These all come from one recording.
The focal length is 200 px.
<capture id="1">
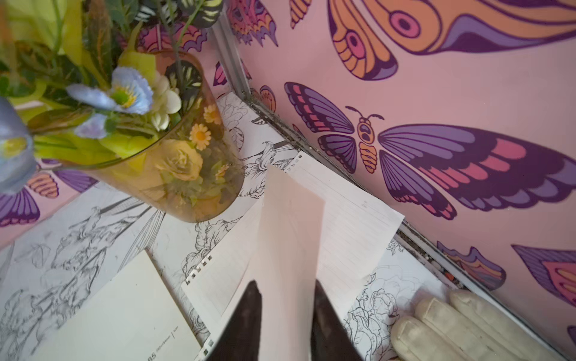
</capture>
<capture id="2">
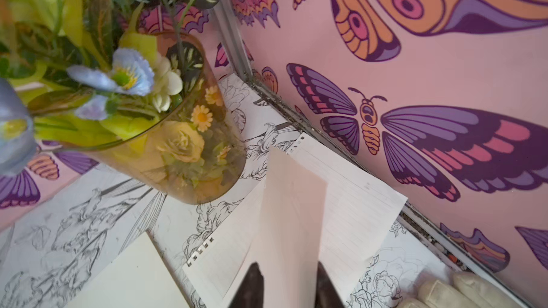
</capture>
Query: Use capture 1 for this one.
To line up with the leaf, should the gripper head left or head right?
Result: left
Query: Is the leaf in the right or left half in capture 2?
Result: left
